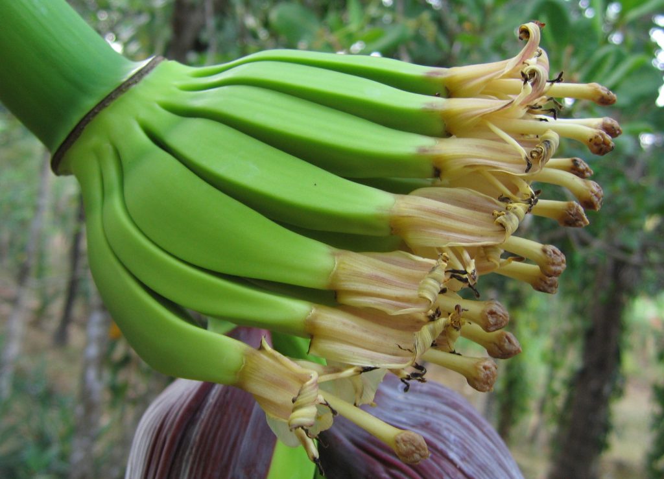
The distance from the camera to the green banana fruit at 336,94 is 263 mm.
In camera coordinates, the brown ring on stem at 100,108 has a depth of 288 mm.
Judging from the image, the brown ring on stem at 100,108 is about 54 mm long.
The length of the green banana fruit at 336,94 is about 86 mm.
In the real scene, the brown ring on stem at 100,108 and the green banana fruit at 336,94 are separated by 87 mm, point to point.
